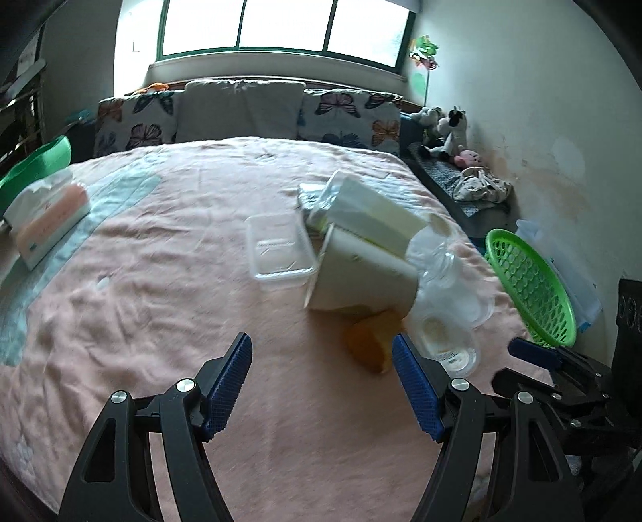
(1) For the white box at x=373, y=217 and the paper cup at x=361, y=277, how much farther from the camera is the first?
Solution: 74mm
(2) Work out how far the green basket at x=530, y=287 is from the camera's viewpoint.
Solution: 412mm
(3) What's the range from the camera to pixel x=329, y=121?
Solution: 1011mm
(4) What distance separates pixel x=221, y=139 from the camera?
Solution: 937mm
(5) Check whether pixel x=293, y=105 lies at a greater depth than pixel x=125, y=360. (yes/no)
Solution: yes
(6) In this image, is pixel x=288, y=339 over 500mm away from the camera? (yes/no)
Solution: no
